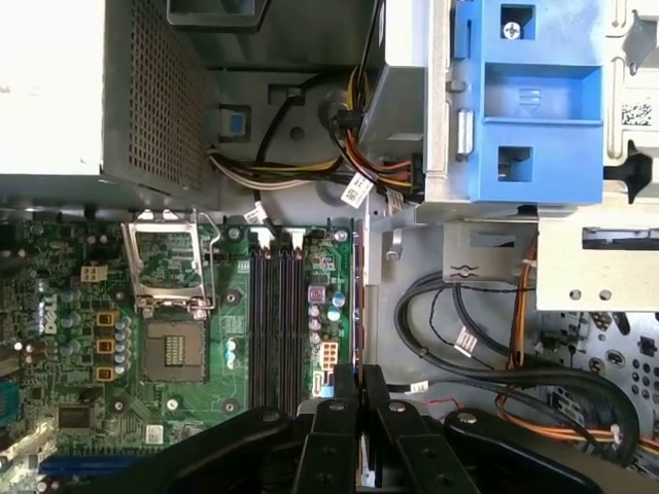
Spin the picture a full turn in its own plane. Which side of the blue drive bracket is the empty processor socket on then, right or left? Format: JSON
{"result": "left"}
If this photo were mirrored top-to-bottom, would the blue drive bracket appear on the right or left of the empty processor socket? Format: JSON
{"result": "right"}
First claim: the blue drive bracket is not nearer the camera than the ram. Second claim: the ram is not nearer the camera than the blue drive bracket. Which is mistaken, the first claim or the second claim? Format: JSON
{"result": "the first claim"}
